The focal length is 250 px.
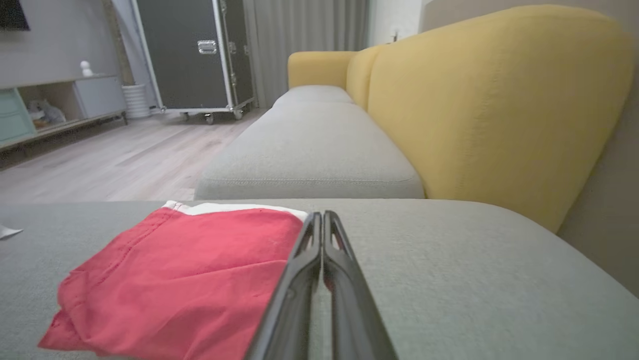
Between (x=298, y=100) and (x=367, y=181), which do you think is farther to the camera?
(x=298, y=100)

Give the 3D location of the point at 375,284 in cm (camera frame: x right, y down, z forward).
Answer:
(5.2, 8.0, 23.4)

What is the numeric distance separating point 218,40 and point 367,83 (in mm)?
1505

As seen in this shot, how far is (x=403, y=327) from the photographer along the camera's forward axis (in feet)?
0.646

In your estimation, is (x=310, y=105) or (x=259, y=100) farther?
(x=259, y=100)

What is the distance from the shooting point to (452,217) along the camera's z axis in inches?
14.16

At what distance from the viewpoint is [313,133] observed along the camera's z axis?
2.546 feet

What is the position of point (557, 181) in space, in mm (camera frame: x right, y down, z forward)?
(490, -39, 492)

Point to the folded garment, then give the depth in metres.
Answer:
(190,280), 0.162 metres

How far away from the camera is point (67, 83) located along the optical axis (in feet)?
6.224

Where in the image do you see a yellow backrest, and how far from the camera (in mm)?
(488,104), 441 mm

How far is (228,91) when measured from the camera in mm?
2326

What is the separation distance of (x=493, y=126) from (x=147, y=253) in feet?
1.825

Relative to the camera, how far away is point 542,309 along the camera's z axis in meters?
0.215

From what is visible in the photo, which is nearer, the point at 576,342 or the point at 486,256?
the point at 576,342

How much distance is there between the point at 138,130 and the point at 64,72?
77.7cm

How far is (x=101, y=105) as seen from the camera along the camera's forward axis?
85.21 inches

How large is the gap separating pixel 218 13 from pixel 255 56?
114.7 centimetres

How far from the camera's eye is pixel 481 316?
20.7 centimetres
